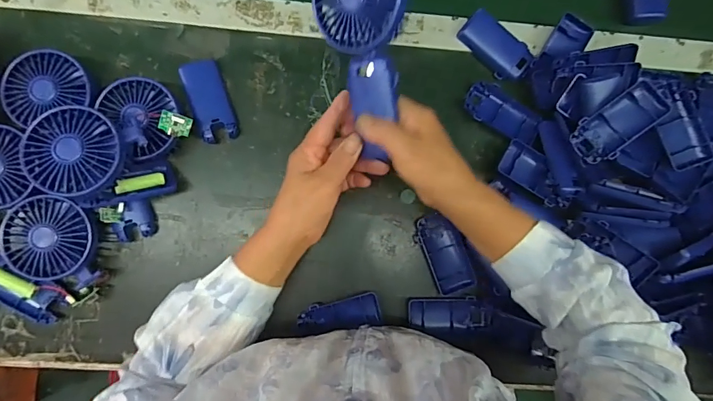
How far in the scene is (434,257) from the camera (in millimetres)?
481

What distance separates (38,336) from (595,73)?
2.234 feet

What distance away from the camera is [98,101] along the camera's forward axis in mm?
437

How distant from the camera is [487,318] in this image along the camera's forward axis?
49.2 cm

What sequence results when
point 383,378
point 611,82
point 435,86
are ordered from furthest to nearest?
point 435,86 > point 611,82 > point 383,378

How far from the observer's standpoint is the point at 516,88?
49.3 centimetres

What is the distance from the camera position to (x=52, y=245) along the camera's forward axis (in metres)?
0.433

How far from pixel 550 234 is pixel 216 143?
366 millimetres

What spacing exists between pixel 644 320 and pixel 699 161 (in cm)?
20.0

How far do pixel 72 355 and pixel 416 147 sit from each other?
44.7cm

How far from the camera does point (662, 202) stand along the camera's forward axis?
0.434 meters

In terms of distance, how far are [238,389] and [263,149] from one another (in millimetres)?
267

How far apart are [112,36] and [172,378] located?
0.382 meters

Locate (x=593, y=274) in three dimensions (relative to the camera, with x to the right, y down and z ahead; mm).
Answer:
(197, 62, 347)

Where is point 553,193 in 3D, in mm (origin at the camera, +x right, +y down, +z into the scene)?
(227, -8, 479)

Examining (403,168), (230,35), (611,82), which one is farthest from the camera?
(230,35)

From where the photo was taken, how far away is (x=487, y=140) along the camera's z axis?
499mm

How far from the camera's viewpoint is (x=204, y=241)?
485 mm

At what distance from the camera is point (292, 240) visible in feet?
1.260

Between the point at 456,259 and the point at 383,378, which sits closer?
the point at 383,378

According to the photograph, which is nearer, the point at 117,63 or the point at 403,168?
the point at 403,168

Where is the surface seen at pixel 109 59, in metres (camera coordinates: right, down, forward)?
(-0.284, -0.163, 0.480)

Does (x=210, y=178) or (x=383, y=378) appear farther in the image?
(x=210, y=178)
